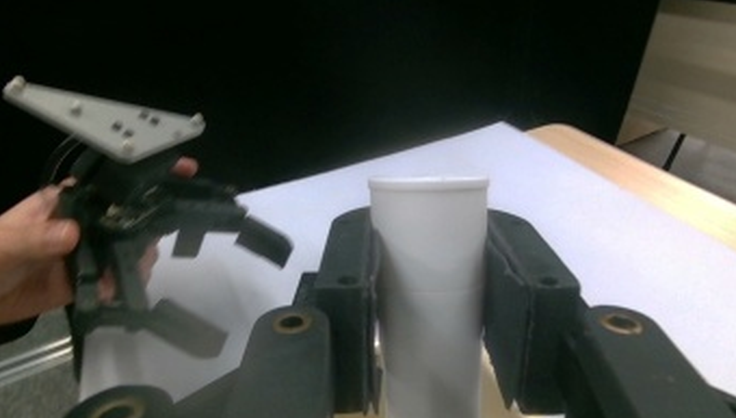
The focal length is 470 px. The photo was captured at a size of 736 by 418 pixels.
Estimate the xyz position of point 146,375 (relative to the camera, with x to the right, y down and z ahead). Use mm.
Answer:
(-152, 115, 325)

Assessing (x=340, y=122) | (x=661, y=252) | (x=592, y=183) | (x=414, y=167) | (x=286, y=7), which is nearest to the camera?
(x=661, y=252)

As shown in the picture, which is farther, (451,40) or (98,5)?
(451,40)

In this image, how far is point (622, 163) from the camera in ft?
1.81

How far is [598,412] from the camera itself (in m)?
0.06

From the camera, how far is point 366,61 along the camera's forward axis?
897 millimetres

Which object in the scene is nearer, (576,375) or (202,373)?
(576,375)

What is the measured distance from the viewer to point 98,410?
0.06 metres

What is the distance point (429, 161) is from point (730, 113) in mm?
1275

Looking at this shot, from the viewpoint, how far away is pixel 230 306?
14.94 inches

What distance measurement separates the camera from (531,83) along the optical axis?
1108 millimetres

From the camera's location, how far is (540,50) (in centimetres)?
108.2

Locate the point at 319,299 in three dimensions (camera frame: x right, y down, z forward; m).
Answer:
(-0.008, 0.014, 0.074)

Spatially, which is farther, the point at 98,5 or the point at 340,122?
the point at 340,122

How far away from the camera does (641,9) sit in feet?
3.84

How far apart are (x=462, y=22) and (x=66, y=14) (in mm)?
690

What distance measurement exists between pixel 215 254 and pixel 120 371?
0.13m

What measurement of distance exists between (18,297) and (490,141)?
48.8 centimetres

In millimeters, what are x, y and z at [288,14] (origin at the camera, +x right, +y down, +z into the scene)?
(-133, -329, 804)

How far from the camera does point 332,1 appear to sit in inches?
32.77

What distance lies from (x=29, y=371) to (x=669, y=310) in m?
1.51

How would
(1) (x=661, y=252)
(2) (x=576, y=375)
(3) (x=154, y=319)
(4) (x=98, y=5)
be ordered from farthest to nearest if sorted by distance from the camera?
(4) (x=98, y=5)
(1) (x=661, y=252)
(3) (x=154, y=319)
(2) (x=576, y=375)

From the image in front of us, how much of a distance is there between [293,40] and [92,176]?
62.8 cm
